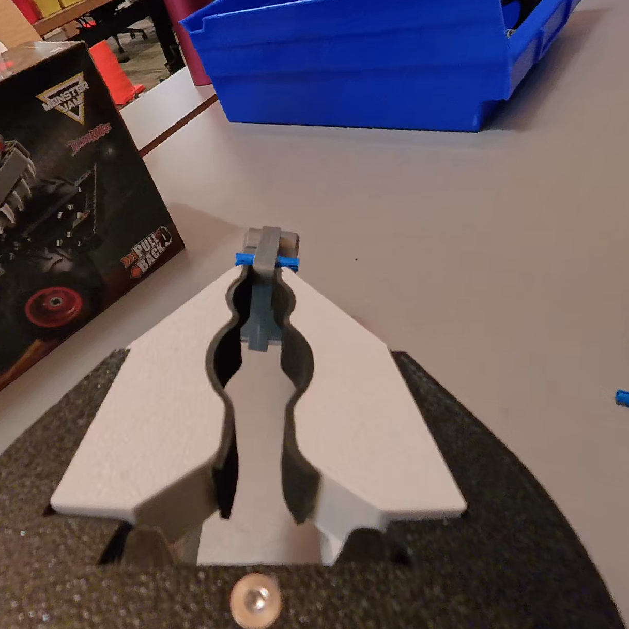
distance from camera to pixel (613, 538): 0.148 m
pixel (420, 330) distance to camera: 0.218 m
which farther pixel (309, 314) vs pixel (245, 219): pixel (245, 219)
foreground pick, pixel (306, 430) vs pixel (536, 104): pixel (306, 430)
viewer distance to pixel (610, 269): 0.224 m
